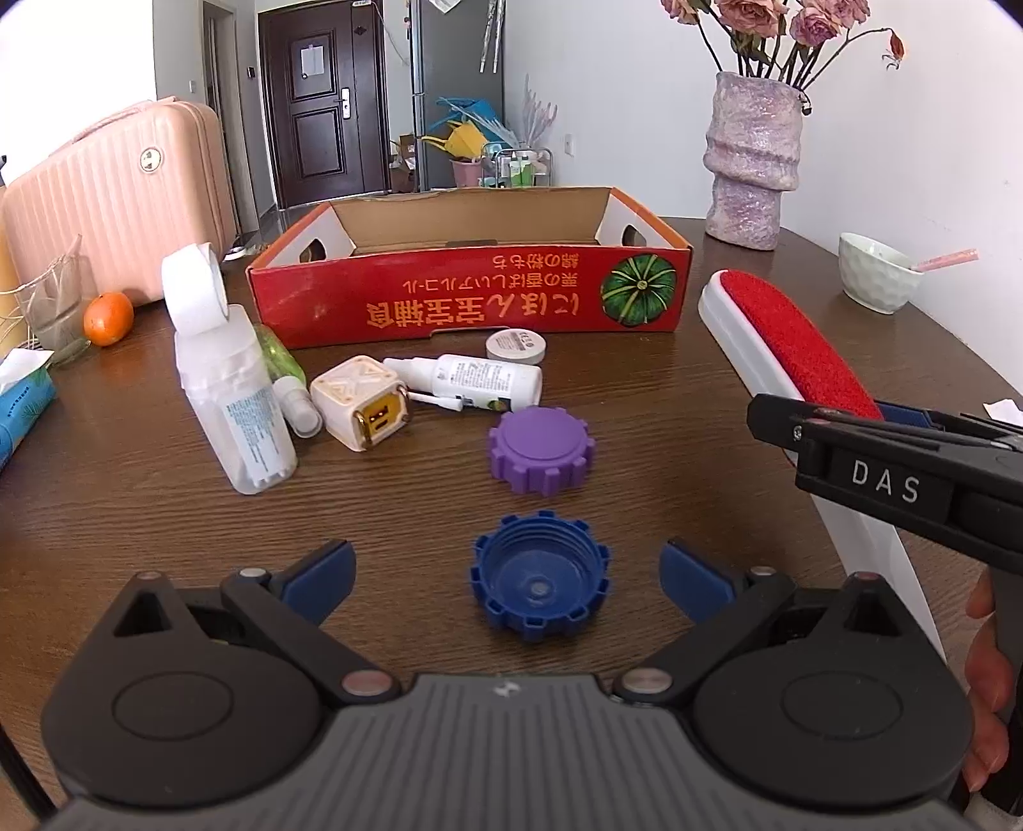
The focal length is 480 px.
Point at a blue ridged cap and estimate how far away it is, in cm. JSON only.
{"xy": [539, 585], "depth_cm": 17.8}
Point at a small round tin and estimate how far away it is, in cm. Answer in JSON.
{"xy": [515, 346], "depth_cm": 32.0}
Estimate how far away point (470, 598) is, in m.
0.186
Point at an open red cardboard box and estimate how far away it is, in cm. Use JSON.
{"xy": [467, 298], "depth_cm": 32.6}
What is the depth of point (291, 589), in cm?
9.5
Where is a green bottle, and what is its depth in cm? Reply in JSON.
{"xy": [279, 352], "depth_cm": 29.4}
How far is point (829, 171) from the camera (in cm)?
56.0
